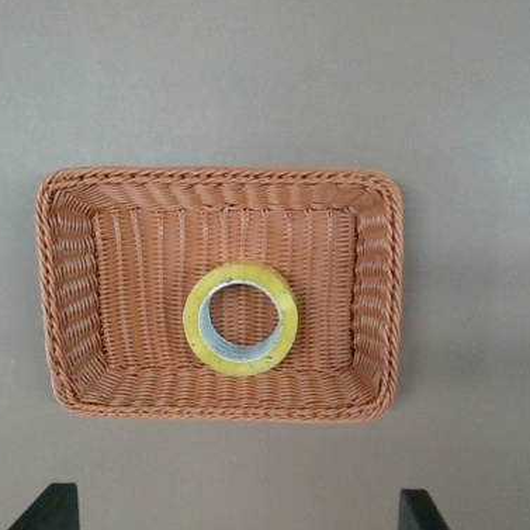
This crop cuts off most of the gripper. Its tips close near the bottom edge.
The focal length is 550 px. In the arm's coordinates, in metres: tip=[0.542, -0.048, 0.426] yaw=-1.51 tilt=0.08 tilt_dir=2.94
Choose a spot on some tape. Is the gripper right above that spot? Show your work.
Tape: at (231, 359)
Going straight down, the gripper lands at: (273, 304)
Error right in the image ≈ -0.042 m
Error up in the image ≈ -0.049 m
Image right, in the arm's axes = (cos(yaw), sin(yaw)) = (cos(-1.51), sin(-1.51)) = (0.061, -0.998)
Image up, in the arm's axes = (-sin(yaw), cos(yaw)) = (0.998, 0.061)
Move = error right × image right + error up × image up = -0.042 × (0.061, -0.998) + (-0.049) × (0.998, 0.061) = (-0.051, 0.039) m
New position = tip + move = (0.542, -0.048) + (-0.051, 0.039) = (0.491, -0.009) m
Distance to move = √((-0.051)² + 0.039²) = 0.064 m
Lined up (within 0.02 m)? 0.064 ≥ 0.02, so no
